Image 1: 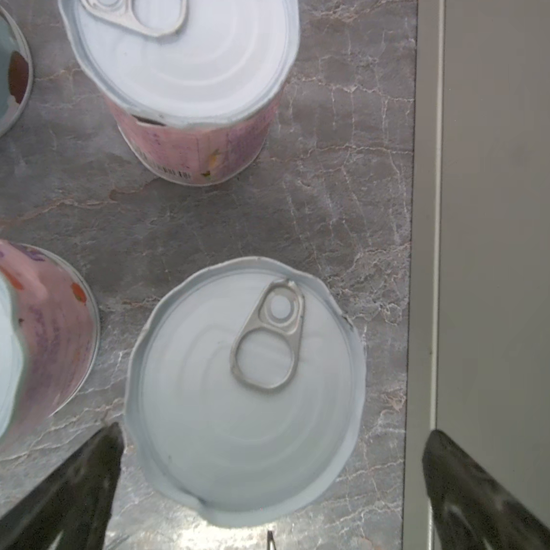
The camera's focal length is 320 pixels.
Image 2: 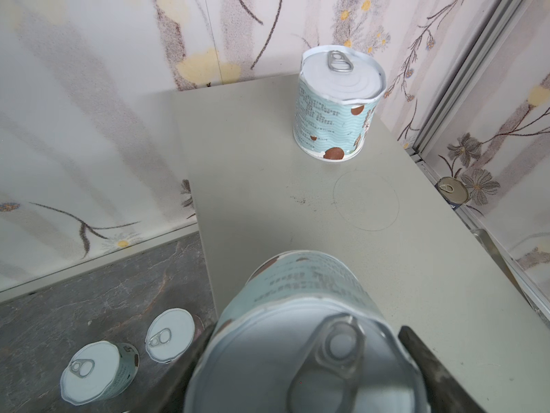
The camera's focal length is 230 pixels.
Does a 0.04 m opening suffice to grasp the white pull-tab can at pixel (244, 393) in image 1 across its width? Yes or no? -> No.
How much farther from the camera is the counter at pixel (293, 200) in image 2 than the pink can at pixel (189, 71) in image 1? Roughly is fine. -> 0.09 m.
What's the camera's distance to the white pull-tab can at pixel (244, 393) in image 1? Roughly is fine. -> About 0.10 m.
